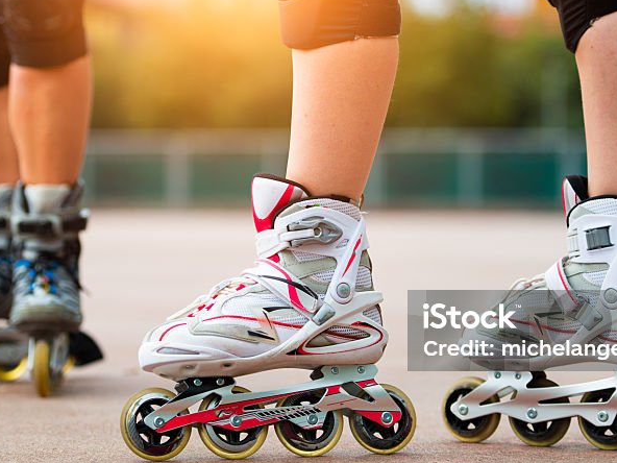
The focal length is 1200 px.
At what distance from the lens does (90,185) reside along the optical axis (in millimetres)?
27637

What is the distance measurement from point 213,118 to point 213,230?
2335 centimetres

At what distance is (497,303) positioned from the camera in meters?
2.09

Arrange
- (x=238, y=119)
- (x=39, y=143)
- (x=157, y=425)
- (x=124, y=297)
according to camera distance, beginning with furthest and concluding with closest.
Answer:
(x=238, y=119) → (x=124, y=297) → (x=39, y=143) → (x=157, y=425)

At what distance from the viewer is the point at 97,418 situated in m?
2.32

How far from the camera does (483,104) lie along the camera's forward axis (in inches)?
1605

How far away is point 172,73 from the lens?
3865cm

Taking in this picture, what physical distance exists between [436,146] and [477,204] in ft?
5.16

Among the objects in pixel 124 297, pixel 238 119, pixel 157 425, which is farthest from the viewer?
pixel 238 119

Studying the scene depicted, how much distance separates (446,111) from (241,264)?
32.1 m

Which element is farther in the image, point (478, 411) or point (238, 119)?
point (238, 119)

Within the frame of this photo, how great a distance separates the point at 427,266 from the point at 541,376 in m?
6.29

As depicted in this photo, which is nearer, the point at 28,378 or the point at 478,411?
the point at 478,411

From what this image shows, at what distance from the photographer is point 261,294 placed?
6.21ft

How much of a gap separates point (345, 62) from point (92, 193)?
2593cm

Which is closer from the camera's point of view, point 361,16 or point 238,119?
point 361,16

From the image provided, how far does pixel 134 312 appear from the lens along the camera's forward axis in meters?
4.95

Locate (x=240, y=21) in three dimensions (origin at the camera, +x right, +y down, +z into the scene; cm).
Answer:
(-221, -681, 3876)

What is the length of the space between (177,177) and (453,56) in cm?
1549

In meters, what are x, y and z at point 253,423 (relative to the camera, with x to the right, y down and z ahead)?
(-0.08, 0.30, 1.85)

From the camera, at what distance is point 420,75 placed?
3872cm

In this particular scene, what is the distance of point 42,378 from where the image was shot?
2632 mm

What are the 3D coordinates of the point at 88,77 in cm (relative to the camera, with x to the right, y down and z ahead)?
(-55, -38, 299)
